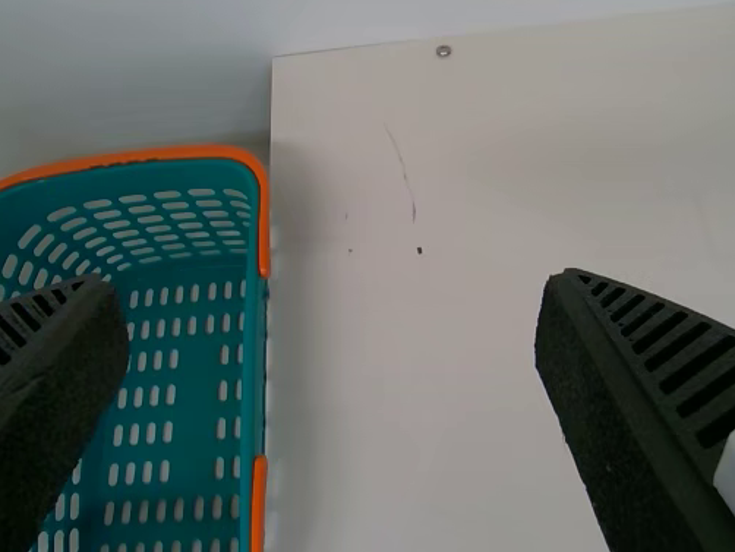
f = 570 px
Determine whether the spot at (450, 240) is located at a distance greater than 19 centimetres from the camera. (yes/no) yes
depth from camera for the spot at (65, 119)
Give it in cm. 65.3 centimetres
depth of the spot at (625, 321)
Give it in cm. 9.7 centimetres
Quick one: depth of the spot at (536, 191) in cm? 48.7 centimetres
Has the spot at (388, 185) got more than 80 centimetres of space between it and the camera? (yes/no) no
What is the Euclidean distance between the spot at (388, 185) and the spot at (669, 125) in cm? 25.5 centimetres
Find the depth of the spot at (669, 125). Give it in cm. 49.3 centimetres
